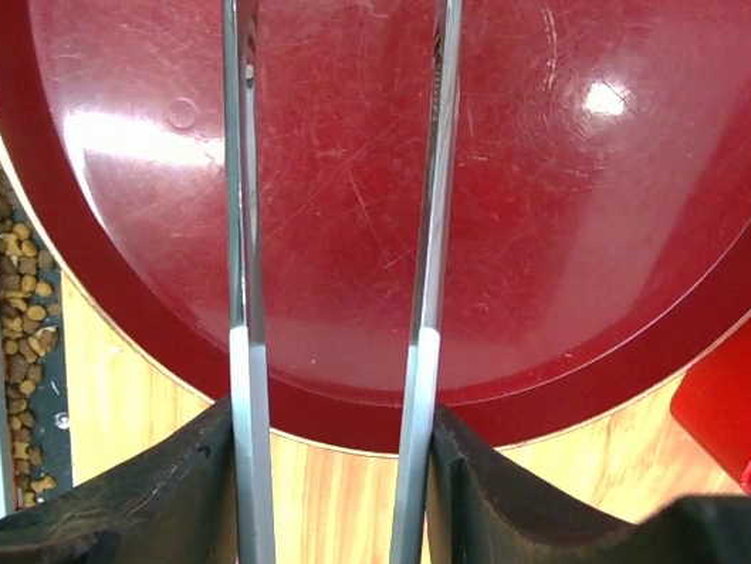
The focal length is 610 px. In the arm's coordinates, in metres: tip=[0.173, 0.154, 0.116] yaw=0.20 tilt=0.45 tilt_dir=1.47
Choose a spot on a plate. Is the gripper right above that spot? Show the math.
Plate: pixel (615, 213)
Where the gripper would land: (310, 273)
Offset right in the picture ≈ 0.122 m
Offset up in the picture ≈ 0.019 m
Picture right, in the arm's axes = (cos(yaw), sin(yaw)) = (cos(0.20), sin(0.20)) = (0.980, 0.199)
Picture up, in the arm's axes = (-sin(yaw), cos(yaw)) = (-0.199, 0.980)
Move = offset right × picture right + offset up × picture up = 0.122 × (0.980, 0.199) + 0.019 × (-0.199, 0.980) = (0.116, 0.043) m
Goal = tip + move = (0.173, 0.154) + (0.116, 0.043) = (0.289, 0.197) m
Length of the move = √(0.116² + 0.043²) = 0.124 m
Lined up (within 0.02 m)? 0.124 ≥ 0.02, so no
